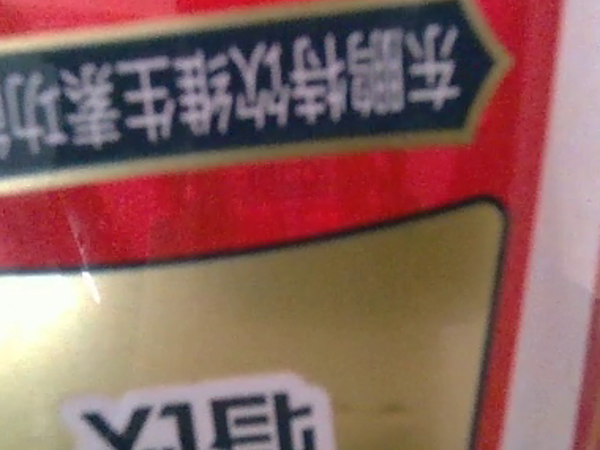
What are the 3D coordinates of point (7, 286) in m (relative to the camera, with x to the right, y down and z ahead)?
(-0.024, 0.005, 0.050)

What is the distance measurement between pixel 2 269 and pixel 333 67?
0.031 m

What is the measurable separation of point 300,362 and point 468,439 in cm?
1.7

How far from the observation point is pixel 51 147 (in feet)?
0.162

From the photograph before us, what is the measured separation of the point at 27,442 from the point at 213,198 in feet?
0.084

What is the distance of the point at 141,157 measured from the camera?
50mm

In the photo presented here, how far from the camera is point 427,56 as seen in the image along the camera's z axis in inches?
2.03

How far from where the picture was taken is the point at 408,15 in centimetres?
5.1

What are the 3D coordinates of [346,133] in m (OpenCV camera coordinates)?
(0.004, -0.007, 0.051)

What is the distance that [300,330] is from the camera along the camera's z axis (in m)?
0.051

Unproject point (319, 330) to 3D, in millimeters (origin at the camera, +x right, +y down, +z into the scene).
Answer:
(2, 9, 51)

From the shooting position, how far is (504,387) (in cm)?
5.3

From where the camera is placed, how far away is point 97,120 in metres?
0.050

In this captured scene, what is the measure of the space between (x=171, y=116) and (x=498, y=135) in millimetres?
27

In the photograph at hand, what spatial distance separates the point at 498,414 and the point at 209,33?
0.040 metres

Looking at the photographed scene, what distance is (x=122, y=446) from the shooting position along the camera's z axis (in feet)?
0.165

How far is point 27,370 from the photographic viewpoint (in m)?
0.050
